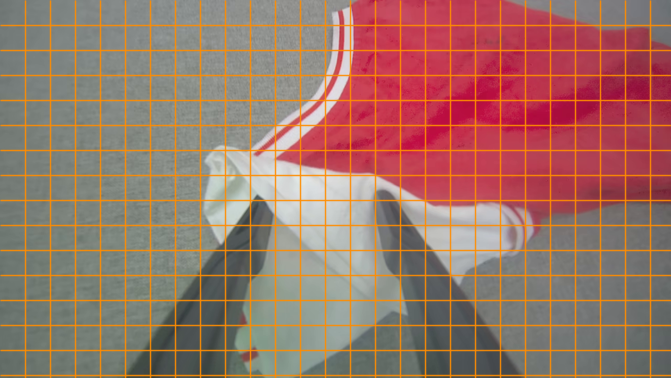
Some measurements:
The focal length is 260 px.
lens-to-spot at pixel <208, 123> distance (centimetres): 14
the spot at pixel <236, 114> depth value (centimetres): 15
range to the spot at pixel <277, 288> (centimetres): 11
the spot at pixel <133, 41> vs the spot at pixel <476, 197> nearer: spot at pixel <476, 197>
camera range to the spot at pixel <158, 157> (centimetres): 13
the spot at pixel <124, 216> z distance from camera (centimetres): 12
